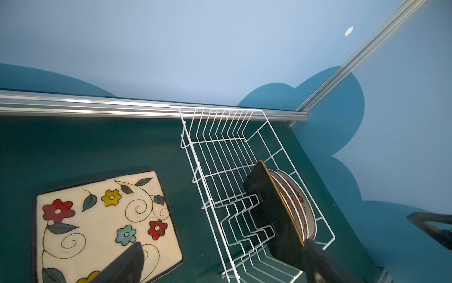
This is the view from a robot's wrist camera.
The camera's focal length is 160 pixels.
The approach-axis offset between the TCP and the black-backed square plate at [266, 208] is 8 in.
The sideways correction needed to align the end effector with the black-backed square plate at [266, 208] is 4 in to the right.
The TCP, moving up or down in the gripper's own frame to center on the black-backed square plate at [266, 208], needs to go 7 in down.
